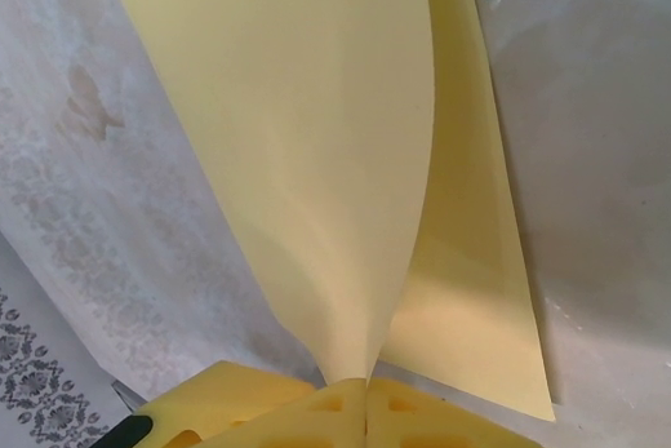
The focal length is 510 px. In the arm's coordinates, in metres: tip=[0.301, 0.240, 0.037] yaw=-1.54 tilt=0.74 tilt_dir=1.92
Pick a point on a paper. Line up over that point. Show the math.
Paper: pixel (463, 329)
Spot straight below the gripper: (451, 314)
Gap right in the image ≈ 0.003 m
Gap up in the image ≈ -0.003 m
Image right, in the arm's axes = (cos(yaw), sin(yaw)) = (cos(-1.54), sin(-1.54)) = (0.031, -1.000)
Image up, in the arm's axes = (-sin(yaw), cos(yaw)) = (1.000, 0.031)
Move = gap right × image right + gap up × image up = 0.003 × (0.031, -1.000) + (-0.003) × (1.000, 0.031) = (-0.003, -0.003) m
Target = tip + move = (0.301, 0.240) + (-0.003, -0.003) = (0.298, 0.237) m
Distance to move = √((-0.003)² + (-0.003)²) = 0.004 m
Lined up already (within 0.02 m)? 0.004 < 0.02, so yes
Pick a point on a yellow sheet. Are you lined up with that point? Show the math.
Yellow sheet: pixel (278, 12)
Spot straight below the gripper: (451, 314)
Gap right in the image ≈ -0.041 m
Gap up in the image ≈ 0.057 m
Image right, in the arm's axes = (cos(yaw), sin(yaw)) = (cos(-1.54), sin(-1.54)) = (0.031, -1.000)
Image up, in the arm's axes = (-sin(yaw), cos(yaw)) = (1.000, 0.031)
Move = gap right × image right + gap up × image up = -0.041 × (0.031, -1.000) + 0.057 × (1.000, 0.031) = (0.056, 0.043) m
Target = tip + move = (0.301, 0.240) + (0.056, 0.043) = (0.357, 0.283) m
Distance to move = √(0.056² + 0.043²) = 0.071 m
Lined up (within 0.02 m)? 0.071 ≥ 0.02, so no
